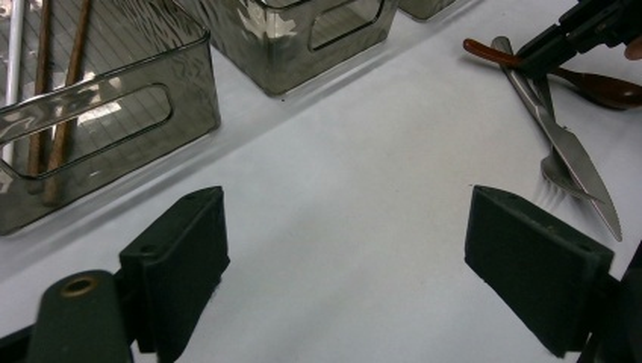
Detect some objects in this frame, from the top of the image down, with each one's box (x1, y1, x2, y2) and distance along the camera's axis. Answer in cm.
1. brown wooden chopstick: [42, 0, 91, 206]; 18.6 cm
2. brown wooden chopstick: [27, 0, 51, 194]; 21.1 cm
3. clear gray plastic bin: [0, 0, 220, 234]; 25.3 cm
4. clear gray plastic bin: [180, 0, 398, 95]; 22.8 cm
5. silver metal knife: [492, 36, 622, 240]; 25.4 cm
6. silver metal fork: [501, 44, 600, 201]; 26.2 cm

